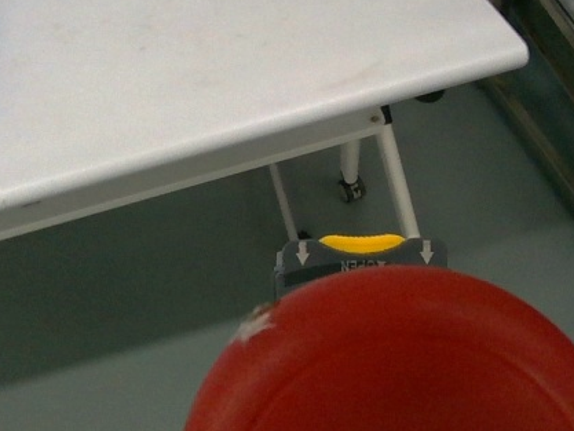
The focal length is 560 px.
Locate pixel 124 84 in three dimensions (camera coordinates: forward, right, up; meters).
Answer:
(0.551, -0.160, 0.130)

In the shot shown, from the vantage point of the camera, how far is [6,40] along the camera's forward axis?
0.627 metres

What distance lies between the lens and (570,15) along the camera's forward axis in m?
1.167

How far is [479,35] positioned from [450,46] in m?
0.032

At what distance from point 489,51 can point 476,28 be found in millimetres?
36

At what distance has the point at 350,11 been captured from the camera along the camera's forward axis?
0.572m

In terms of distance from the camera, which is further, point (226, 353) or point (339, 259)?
point (339, 259)

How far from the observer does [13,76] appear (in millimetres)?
582

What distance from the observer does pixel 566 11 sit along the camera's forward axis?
3.882 feet

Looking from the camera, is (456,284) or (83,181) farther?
(83,181)

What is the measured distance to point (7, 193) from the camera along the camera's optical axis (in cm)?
48.6

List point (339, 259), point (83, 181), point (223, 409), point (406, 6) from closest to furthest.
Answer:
point (223, 409), point (339, 259), point (83, 181), point (406, 6)

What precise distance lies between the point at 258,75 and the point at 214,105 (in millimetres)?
55

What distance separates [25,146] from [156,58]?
0.154 m

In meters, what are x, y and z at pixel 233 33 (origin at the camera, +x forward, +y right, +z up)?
(0.576, -0.055, 0.190)

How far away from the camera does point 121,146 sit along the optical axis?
499 mm

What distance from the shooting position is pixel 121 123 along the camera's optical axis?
51.8 centimetres

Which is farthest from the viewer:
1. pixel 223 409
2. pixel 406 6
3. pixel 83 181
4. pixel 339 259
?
pixel 406 6

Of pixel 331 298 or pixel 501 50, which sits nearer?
pixel 331 298

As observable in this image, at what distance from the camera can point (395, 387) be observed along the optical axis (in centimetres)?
6.7

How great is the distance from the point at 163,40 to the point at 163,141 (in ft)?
0.489

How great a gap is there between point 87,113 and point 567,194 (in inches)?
41.06

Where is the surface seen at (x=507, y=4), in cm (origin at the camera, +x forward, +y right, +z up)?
(125.5, 51.2, 49.1)
